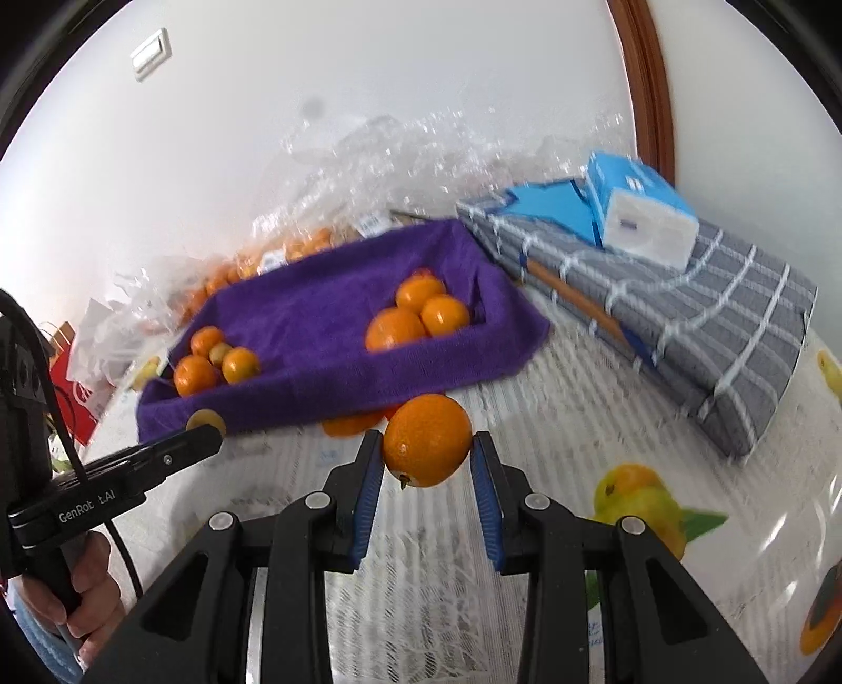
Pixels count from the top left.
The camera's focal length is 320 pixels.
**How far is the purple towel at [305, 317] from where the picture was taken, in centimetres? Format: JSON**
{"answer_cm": 30.7}

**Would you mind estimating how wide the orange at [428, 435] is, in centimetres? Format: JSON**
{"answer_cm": 3.4}

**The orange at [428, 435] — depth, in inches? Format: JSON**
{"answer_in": 4.2}

